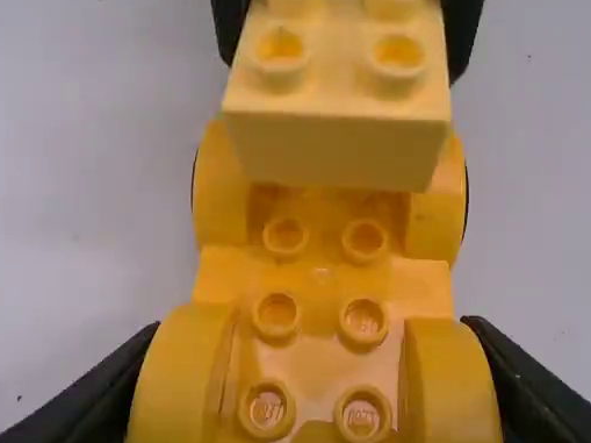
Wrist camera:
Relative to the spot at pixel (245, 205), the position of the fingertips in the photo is lower.
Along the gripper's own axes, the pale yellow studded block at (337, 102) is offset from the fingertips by 0.3 cm right, 5.4 cm up and 0.6 cm back.
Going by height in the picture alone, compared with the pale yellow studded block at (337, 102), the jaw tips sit lower.
